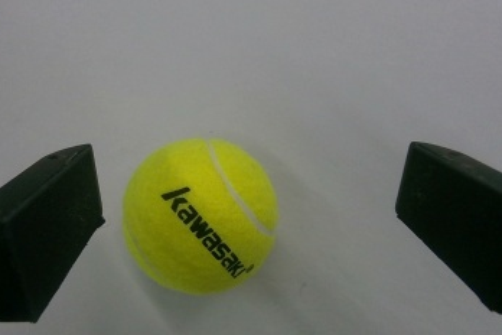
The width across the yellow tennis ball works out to 5.9 cm.
